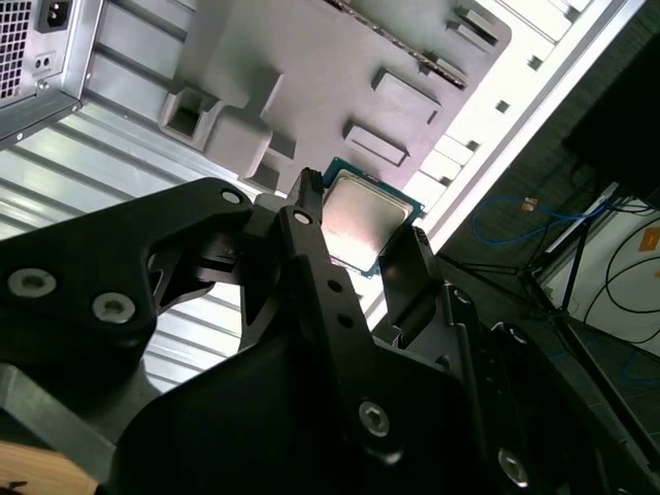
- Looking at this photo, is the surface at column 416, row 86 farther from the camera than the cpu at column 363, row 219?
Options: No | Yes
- Yes
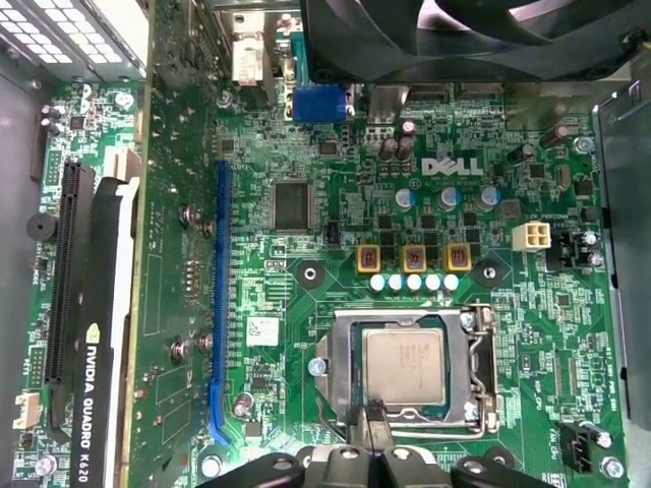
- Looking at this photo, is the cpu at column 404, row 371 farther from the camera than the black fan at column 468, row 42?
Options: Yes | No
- Yes
